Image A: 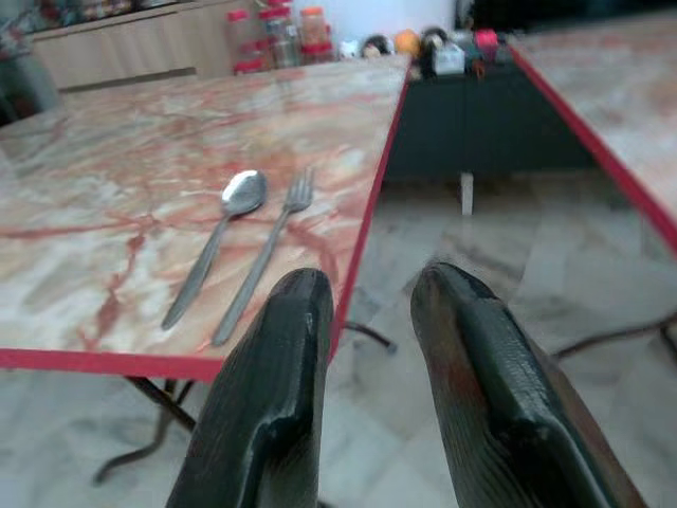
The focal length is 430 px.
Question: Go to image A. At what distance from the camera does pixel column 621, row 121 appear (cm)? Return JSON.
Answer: {"answer_cm": 43.5}

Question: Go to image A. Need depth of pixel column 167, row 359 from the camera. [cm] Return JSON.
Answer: {"answer_cm": 22.2}

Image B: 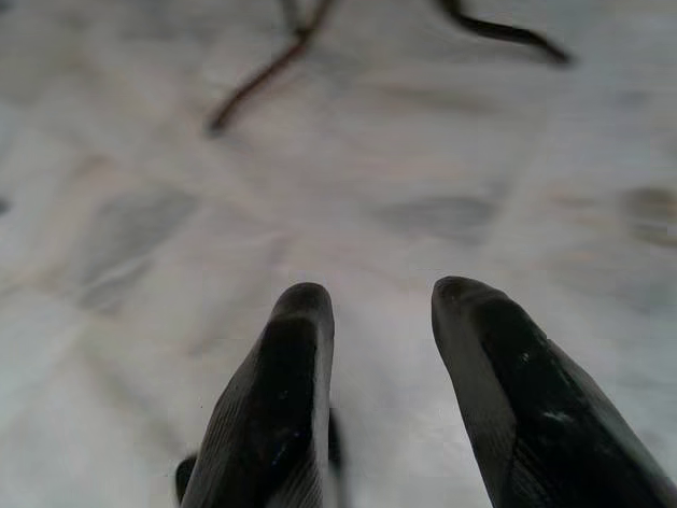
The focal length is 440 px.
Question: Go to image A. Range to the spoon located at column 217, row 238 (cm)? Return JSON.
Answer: {"answer_cm": 31.1}

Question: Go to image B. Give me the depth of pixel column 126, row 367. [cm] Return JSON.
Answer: {"answer_cm": 74.0}

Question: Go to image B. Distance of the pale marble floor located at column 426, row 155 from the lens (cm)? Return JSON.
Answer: {"answer_cm": 78.1}

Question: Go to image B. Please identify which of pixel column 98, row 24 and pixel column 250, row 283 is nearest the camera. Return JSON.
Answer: {"answer": "pixel column 250, row 283"}

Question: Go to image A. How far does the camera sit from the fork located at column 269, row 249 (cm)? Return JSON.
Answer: {"answer_cm": 29.2}

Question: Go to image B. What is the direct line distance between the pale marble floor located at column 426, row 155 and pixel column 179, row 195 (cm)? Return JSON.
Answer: {"answer_cm": 45.1}

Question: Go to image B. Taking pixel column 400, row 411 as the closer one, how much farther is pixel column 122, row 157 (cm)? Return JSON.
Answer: {"answer_cm": 19.2}

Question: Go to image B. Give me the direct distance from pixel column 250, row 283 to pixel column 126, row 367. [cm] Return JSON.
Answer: {"answer_cm": 25.0}

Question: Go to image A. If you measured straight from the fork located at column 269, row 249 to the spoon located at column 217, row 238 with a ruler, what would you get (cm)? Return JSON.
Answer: {"answer_cm": 4.5}

